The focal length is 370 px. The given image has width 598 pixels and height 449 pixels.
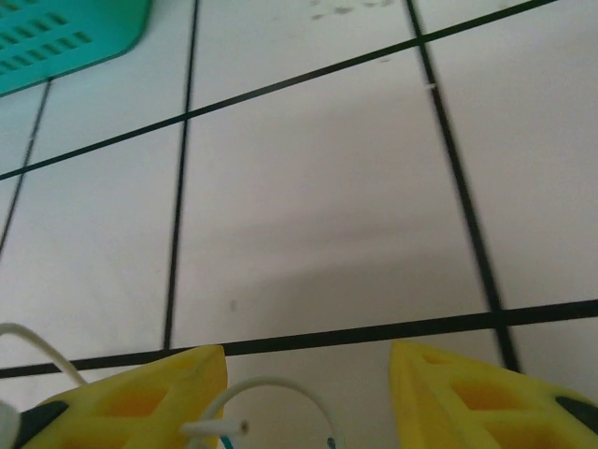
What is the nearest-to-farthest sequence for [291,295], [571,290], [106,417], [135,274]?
[106,417]
[571,290]
[291,295]
[135,274]

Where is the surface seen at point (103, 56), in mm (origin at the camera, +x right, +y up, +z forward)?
(-104, 91, 194)

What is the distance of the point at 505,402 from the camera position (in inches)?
2.72

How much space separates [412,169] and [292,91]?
60mm

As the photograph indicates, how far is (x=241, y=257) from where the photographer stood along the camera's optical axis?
0.408ft

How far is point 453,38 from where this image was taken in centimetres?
12.8

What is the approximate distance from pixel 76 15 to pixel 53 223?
0.094 m

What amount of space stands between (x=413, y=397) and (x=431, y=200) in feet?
0.185

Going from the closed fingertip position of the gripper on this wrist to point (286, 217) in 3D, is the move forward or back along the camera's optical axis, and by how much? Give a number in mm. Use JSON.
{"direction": "forward", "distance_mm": 31}

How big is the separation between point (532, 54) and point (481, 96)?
2.1 cm

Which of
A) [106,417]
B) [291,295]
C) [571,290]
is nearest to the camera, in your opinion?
[106,417]

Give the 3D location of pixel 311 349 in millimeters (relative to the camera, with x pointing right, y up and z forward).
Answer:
(4, -34, 105)

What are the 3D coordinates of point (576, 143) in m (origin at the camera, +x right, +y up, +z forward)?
(0.077, 0.023, 0.101)

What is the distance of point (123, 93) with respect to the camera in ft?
0.606

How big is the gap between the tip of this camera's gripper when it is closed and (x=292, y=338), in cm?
1.6

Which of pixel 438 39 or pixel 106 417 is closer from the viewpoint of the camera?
pixel 106 417

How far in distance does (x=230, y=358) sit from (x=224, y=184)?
0.063 meters

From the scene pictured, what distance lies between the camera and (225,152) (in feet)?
0.475

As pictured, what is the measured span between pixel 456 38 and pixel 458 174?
54 millimetres

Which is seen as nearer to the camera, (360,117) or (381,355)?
(381,355)

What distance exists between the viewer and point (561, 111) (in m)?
0.106

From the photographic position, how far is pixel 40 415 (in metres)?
0.061

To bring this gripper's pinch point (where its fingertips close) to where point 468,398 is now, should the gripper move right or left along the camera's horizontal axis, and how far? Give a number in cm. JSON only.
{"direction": "right", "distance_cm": 3.1}

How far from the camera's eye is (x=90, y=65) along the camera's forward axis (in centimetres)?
20.5

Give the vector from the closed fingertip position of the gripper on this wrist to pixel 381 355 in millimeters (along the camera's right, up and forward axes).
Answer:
(20, 0, 5)

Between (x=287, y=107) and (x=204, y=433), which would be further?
(x=287, y=107)

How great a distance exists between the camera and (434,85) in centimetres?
12.4
